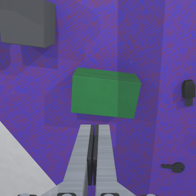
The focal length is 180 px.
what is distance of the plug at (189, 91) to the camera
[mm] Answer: 226 mm.
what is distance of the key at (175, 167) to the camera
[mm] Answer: 285 mm.
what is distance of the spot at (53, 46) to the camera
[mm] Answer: 220 mm.
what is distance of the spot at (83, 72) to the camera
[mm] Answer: 207 mm.
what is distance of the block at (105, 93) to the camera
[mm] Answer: 200 mm.
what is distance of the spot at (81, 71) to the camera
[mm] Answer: 213 mm.
